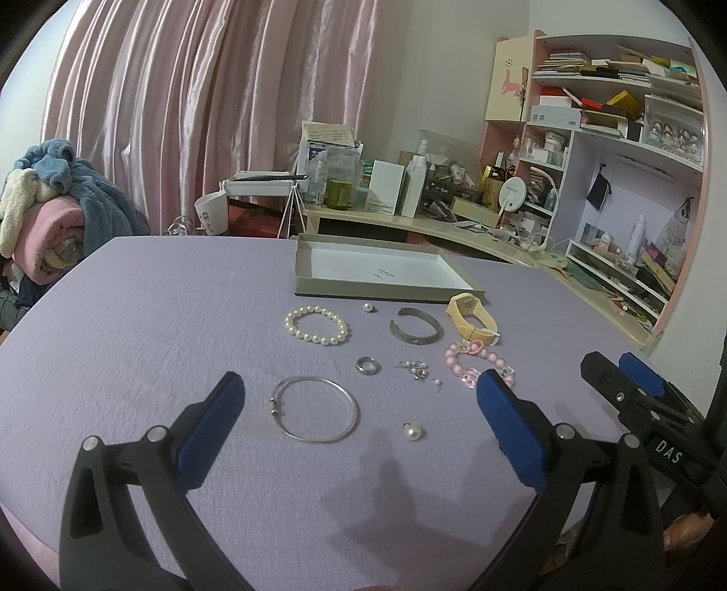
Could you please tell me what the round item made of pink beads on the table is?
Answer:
It is a beaded bracelet.
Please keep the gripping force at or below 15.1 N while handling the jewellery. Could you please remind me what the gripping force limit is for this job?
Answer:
15.1 N
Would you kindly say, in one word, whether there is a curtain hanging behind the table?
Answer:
Yes
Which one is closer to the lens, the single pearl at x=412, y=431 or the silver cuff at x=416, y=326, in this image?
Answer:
the single pearl
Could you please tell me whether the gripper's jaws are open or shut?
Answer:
They are open.
